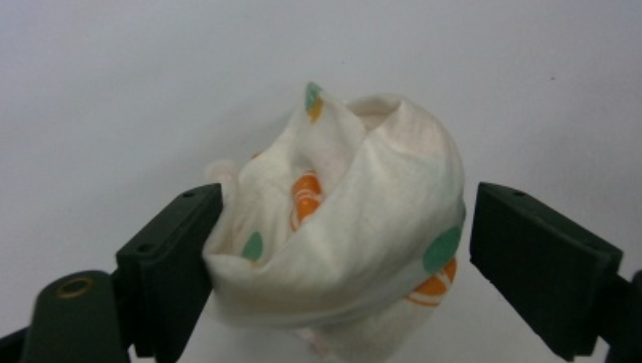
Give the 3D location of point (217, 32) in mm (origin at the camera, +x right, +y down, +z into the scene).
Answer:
(-68, -98, 226)

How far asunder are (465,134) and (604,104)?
12.0cm

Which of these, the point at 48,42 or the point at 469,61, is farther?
the point at 469,61

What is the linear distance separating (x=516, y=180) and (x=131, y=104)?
245 millimetres

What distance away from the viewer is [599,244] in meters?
0.067

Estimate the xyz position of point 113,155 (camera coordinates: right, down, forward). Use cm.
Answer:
(-11.6, -1.5, 19.2)

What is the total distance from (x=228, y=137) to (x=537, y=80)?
22.5 cm

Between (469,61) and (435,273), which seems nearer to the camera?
(435,273)

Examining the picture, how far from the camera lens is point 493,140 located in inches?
9.11

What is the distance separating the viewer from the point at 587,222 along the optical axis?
223 millimetres

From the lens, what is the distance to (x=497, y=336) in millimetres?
194

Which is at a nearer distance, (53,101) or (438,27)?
(53,101)

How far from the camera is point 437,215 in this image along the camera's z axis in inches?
3.37

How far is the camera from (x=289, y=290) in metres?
0.080

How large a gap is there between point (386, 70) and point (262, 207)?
16.9 centimetres

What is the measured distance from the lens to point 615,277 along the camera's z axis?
0.212 ft

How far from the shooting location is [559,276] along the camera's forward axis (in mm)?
71

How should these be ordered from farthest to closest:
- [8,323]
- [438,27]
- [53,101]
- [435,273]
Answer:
[438,27], [53,101], [8,323], [435,273]

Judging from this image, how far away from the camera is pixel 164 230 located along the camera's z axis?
2.86 inches

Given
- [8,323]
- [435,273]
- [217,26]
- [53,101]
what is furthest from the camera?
[217,26]

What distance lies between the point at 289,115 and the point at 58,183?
131 millimetres

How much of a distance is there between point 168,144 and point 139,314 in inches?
5.95

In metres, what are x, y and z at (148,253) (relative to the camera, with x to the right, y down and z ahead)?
(-0.032, 0.013, 0.064)
